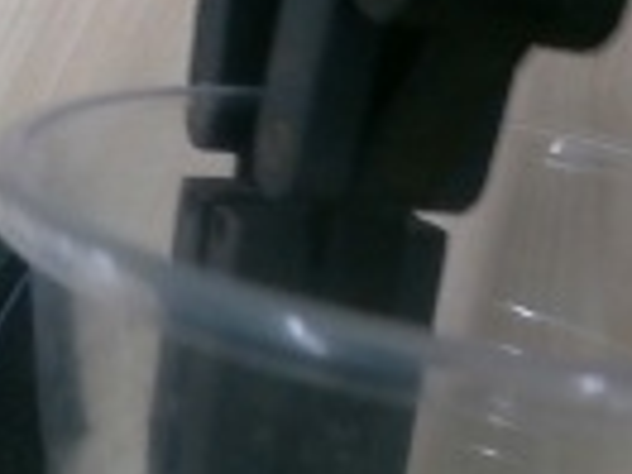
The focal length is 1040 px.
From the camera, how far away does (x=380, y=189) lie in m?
0.087

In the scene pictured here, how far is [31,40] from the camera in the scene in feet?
0.782

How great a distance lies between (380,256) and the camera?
93mm

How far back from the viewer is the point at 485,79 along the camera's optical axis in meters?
0.081

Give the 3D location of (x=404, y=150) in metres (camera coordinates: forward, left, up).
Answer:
(0.084, -0.007, 0.007)

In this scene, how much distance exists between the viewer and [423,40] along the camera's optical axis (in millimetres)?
78

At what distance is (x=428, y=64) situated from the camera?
79mm

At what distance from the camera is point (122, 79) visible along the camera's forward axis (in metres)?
0.227

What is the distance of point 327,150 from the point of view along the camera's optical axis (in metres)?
0.088

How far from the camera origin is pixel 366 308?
9.8cm
